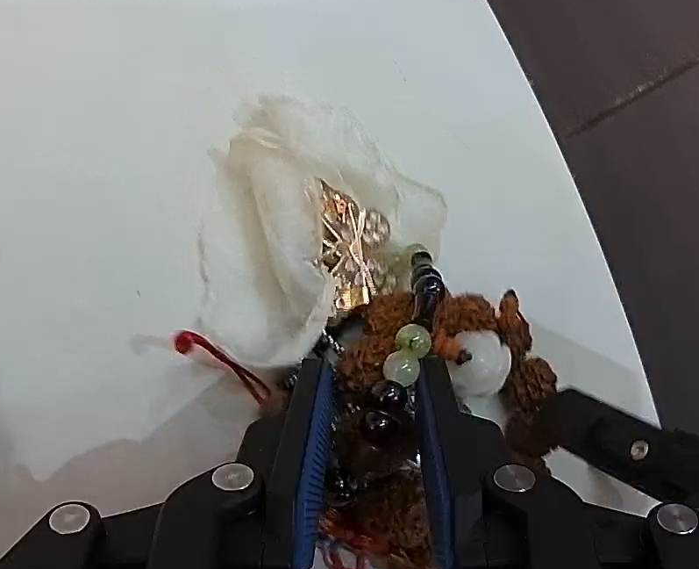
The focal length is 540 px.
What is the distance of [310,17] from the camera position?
0.603ft

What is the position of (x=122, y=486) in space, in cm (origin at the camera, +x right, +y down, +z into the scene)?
(-5.1, 4.6, 10.8)

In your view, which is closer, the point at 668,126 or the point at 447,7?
the point at 447,7

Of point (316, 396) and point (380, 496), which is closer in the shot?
point (316, 396)

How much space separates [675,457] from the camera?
0.371ft

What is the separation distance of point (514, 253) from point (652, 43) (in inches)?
18.16

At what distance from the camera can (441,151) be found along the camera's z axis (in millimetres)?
201

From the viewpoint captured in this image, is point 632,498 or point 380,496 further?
point 632,498

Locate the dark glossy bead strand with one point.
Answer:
[379, 419]

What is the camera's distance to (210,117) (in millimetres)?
149

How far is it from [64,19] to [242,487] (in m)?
0.135

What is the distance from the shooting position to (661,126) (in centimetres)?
50.3

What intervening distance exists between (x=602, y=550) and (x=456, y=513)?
2.3cm

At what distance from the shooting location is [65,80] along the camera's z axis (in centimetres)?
12.4

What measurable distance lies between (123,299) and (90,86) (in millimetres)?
60

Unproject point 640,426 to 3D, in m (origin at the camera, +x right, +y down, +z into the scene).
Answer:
(0.079, 0.041, 0.130)

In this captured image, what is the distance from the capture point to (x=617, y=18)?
509 mm

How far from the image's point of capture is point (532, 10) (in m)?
0.591
